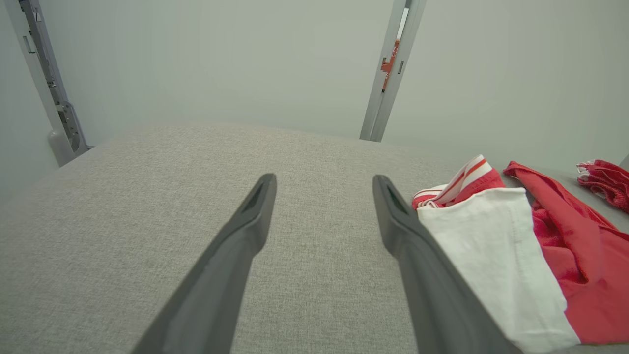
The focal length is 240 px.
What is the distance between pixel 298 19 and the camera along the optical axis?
63.1cm

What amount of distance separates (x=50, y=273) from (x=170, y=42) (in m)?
0.679

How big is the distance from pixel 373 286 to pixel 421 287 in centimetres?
16.6

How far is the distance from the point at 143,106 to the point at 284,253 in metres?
0.797

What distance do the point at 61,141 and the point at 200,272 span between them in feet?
2.686

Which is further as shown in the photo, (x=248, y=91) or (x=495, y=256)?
(x=248, y=91)

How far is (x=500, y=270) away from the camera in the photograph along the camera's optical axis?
18.4 centimetres

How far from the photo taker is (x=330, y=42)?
65.7 cm

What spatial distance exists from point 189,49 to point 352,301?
0.757m

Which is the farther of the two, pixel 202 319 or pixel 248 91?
pixel 248 91

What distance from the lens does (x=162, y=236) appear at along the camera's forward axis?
8.74 inches

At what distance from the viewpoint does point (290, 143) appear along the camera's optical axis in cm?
41.7

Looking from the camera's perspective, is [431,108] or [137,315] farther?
[431,108]

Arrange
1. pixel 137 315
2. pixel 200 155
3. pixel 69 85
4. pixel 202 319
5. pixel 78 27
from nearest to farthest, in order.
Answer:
pixel 202 319
pixel 137 315
pixel 200 155
pixel 78 27
pixel 69 85

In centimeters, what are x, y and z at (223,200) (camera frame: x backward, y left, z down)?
(-26.9, 10.2, 3.6)

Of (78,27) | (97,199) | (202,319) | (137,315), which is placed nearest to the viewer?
(202,319)

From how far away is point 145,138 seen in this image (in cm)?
38.2

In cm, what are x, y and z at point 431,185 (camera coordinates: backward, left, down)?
(-35.4, -17.4, 2.5)

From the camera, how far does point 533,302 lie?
6.79 inches

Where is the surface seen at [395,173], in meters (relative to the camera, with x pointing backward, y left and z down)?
(-0.371, -0.126, 0.007)

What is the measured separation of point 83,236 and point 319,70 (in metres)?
0.640

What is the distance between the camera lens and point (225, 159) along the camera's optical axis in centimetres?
34.2

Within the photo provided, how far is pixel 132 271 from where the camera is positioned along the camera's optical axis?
19.2 centimetres
